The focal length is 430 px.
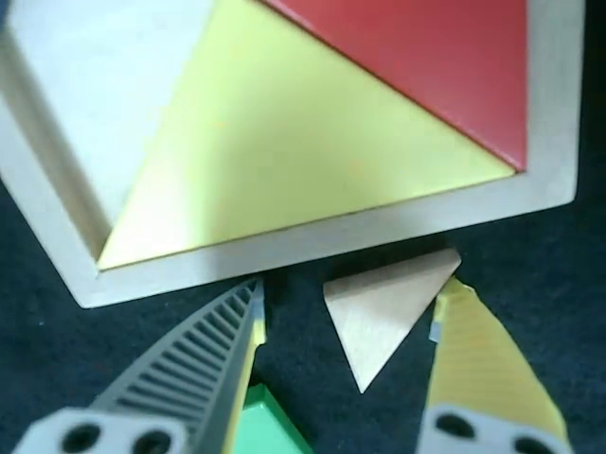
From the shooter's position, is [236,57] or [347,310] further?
[347,310]

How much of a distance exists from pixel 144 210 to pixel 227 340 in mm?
40

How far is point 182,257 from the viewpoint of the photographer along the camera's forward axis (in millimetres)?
115

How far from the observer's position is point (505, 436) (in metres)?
0.070

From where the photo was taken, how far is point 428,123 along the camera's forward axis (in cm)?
9.6

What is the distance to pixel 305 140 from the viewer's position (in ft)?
0.327

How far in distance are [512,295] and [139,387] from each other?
9.7cm

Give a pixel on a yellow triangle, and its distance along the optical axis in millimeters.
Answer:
(283,141), 100 millimeters

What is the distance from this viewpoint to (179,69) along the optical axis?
9.6 cm

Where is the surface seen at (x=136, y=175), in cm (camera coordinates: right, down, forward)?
(-3.9, -1.1, 10.7)

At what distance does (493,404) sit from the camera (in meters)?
0.079

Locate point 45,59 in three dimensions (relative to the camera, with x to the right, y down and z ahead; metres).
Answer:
(-0.055, -0.036, 0.097)

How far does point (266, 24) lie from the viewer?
9.0 cm

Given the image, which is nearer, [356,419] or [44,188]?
[44,188]

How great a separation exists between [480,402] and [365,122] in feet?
0.201

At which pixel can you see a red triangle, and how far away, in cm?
[426,66], 9.1 cm

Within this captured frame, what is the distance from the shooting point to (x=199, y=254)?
11.4 cm

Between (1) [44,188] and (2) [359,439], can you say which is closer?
(1) [44,188]

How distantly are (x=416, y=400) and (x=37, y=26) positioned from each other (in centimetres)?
14.3

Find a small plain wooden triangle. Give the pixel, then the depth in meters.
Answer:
(383, 316), 0.117 meters
